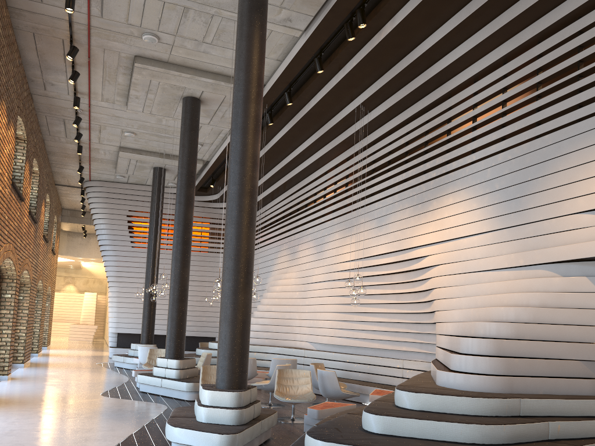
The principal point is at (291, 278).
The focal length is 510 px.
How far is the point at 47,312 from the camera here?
20.9 meters

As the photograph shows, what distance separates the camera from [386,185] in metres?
9.64

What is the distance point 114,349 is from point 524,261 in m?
15.1

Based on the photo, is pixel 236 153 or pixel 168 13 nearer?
pixel 236 153

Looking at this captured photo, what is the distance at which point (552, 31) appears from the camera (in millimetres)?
6300

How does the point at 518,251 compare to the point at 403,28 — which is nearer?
the point at 518,251

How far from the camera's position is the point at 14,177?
10960 millimetres

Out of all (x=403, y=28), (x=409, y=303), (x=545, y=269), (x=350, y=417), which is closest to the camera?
(x=350, y=417)

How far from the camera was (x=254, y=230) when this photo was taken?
615cm

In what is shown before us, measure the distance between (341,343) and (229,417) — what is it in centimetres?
589

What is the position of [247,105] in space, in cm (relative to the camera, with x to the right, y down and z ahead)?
(-53, -207, 615)

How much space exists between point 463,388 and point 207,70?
7471 millimetres

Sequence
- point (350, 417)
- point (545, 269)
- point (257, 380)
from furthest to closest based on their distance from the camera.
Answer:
point (257, 380) > point (545, 269) > point (350, 417)

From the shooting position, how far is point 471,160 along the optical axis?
24.4 feet

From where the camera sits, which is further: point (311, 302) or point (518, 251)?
point (311, 302)

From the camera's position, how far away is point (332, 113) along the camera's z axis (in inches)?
408

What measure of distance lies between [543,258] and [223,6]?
557cm

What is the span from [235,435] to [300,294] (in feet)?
26.2

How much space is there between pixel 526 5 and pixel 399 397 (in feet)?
16.2

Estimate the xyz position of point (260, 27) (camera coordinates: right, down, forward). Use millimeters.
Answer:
(-387, -3076, 6280)

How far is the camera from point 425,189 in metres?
8.45

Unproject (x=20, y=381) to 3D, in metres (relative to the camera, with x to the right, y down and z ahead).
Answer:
(-5.76, 2.19, 10.86)

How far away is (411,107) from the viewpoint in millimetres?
8995
